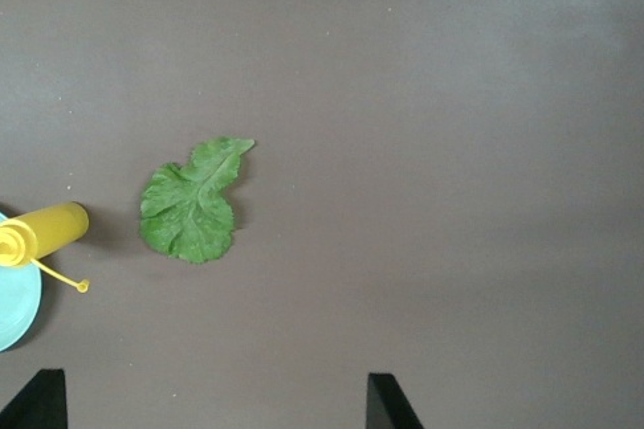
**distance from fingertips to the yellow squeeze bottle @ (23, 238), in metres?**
0.370 metres.

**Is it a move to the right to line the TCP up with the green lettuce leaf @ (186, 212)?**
No.

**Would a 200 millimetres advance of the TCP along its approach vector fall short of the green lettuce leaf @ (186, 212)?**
Yes.

